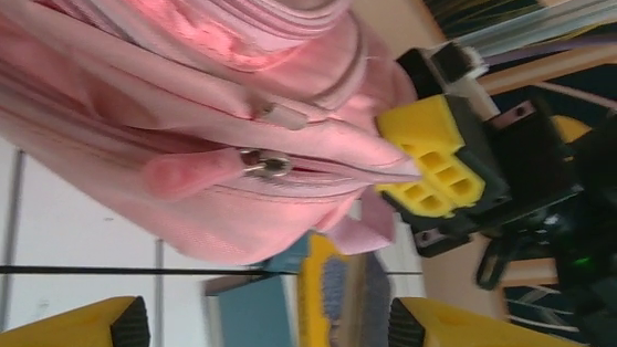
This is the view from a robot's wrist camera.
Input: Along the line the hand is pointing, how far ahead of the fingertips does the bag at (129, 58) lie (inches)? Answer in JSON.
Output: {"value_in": 2.0}
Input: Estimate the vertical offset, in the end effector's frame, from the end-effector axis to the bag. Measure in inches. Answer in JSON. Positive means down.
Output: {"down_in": -1.7}
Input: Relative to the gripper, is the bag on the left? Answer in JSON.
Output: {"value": true}
